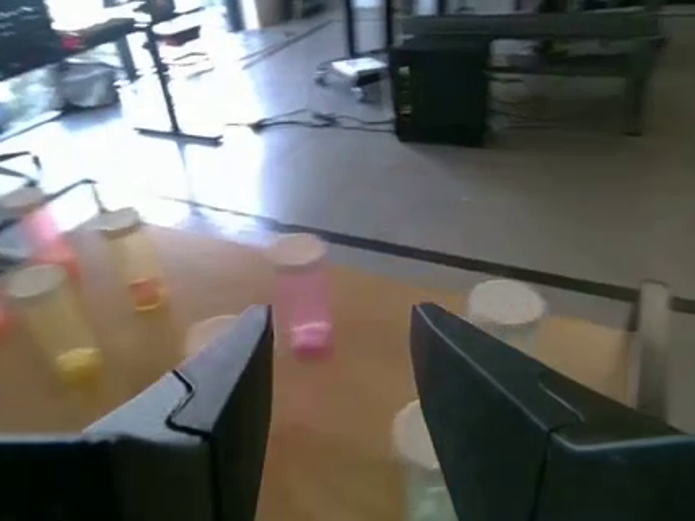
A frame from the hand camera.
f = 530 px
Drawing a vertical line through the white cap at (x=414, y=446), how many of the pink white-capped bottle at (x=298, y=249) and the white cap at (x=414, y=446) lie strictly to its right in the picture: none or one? none
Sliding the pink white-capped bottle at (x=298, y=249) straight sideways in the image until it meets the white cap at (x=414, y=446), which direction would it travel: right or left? right
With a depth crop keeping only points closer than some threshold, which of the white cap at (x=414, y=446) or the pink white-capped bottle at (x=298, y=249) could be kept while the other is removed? the white cap
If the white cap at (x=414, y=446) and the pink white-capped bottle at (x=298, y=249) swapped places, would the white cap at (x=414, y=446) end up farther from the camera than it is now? yes
